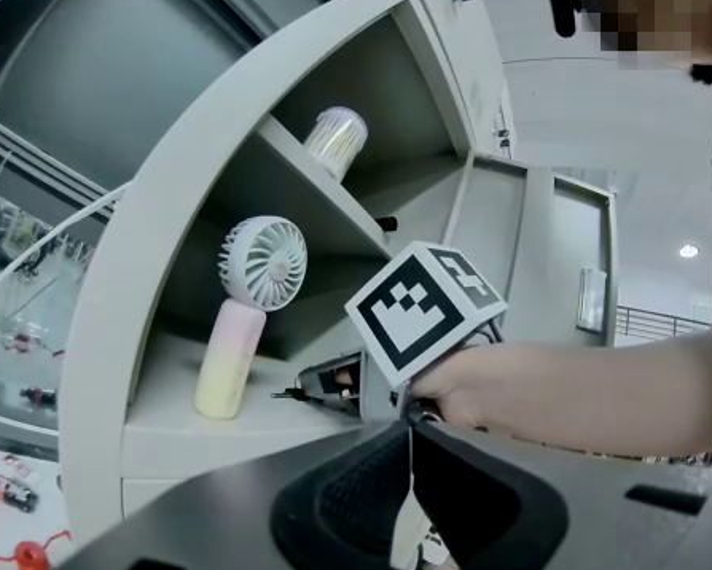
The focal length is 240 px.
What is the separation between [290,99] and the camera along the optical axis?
42.8 cm

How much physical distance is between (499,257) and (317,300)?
1.031ft

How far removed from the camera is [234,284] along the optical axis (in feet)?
0.470

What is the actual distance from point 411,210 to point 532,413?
359 millimetres

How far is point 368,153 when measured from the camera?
49.9cm

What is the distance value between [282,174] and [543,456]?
26.6 cm

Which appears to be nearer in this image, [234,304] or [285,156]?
[234,304]

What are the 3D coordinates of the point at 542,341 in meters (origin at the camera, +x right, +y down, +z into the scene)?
(0.226, 0.067, 0.232)

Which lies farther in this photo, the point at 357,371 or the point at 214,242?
the point at 214,242

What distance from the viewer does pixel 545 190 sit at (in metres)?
0.285

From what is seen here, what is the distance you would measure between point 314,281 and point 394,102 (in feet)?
1.138

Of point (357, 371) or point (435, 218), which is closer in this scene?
point (357, 371)

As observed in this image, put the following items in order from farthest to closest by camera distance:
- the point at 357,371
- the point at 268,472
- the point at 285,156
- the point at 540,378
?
the point at 285,156 → the point at 357,371 → the point at 540,378 → the point at 268,472

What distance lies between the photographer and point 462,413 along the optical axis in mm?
131

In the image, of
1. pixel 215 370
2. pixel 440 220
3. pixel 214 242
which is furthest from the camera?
pixel 214 242

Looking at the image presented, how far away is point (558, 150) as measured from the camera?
52.63 inches

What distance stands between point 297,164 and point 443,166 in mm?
308

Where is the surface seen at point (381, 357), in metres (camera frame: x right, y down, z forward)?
(0.014, 0.043, 0.139)

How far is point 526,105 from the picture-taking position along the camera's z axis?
129.2 cm

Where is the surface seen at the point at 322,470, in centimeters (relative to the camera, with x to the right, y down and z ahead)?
(-1.3, 5.5, 6.1)

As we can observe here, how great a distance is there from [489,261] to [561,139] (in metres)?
1.984

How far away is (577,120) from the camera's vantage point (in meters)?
1.104

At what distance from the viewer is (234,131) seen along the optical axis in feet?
0.366
